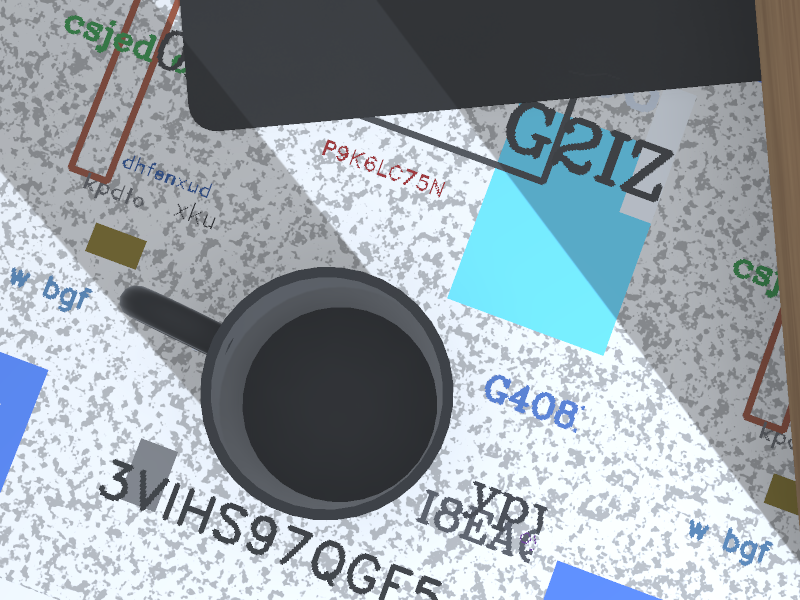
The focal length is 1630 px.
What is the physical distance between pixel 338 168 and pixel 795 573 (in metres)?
0.206

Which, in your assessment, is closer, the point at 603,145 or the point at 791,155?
the point at 791,155

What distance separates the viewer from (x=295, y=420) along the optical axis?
0.547 metres

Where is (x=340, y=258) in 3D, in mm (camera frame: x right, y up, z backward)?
(-20, 14, -556)

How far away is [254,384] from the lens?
548 mm

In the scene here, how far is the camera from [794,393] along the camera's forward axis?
54.2 cm

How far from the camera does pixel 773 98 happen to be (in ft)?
1.790

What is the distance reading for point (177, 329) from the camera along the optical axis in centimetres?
47.3

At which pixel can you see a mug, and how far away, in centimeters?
(316,388), 54.8 centimeters

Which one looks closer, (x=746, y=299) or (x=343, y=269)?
(x=343, y=269)

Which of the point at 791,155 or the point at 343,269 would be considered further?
the point at 791,155

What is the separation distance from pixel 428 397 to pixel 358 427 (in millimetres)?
25

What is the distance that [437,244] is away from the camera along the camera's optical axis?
0.556m

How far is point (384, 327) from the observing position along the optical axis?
0.550m

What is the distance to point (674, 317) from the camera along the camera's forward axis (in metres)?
0.554

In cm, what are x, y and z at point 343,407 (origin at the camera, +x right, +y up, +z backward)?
(-1.9, -3.6, -54.7)

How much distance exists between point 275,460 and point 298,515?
0.298ft

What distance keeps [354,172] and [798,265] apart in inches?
5.96
